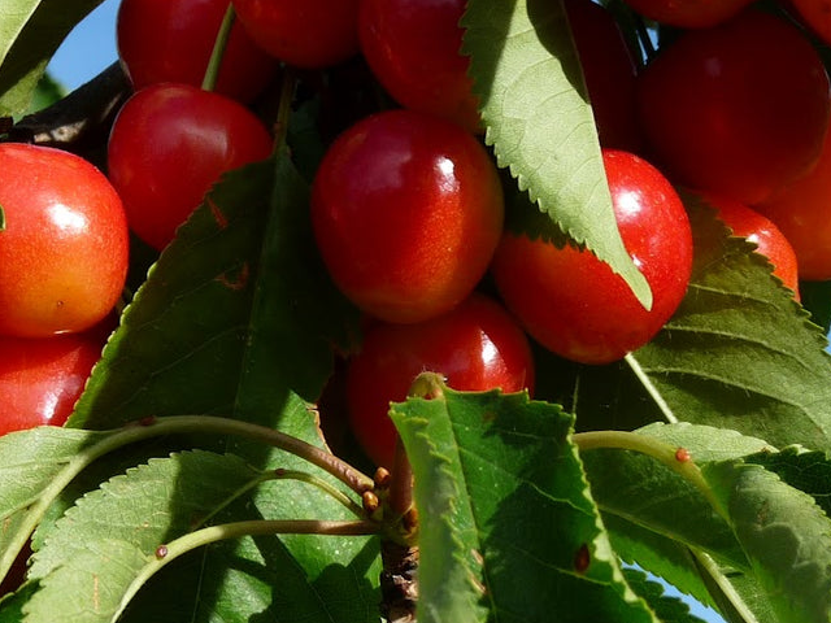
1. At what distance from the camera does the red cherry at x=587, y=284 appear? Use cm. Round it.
27 cm
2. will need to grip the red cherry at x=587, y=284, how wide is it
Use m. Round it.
0.02 m
